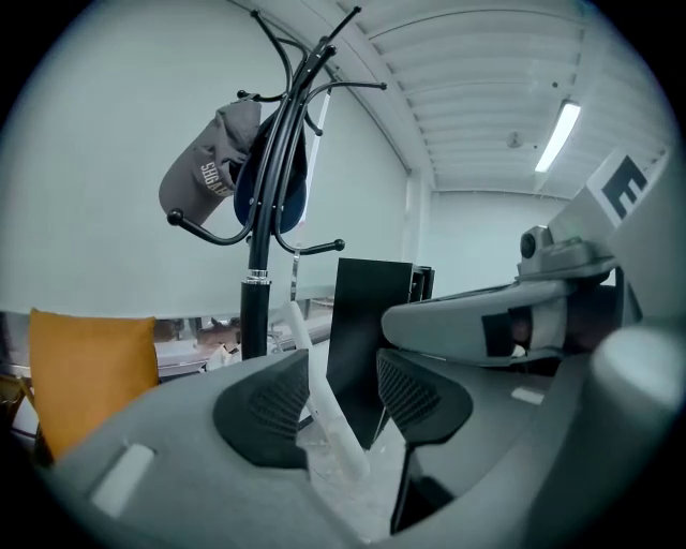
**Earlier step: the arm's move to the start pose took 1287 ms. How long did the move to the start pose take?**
1287 ms

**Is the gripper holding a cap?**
No, the gripper isn't holding a cap.

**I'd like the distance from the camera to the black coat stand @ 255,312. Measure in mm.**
about 246 mm

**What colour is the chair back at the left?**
It is orange-yellow.

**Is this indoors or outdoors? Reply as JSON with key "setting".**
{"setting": "indoors"}

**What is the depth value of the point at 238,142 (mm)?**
about 208 mm

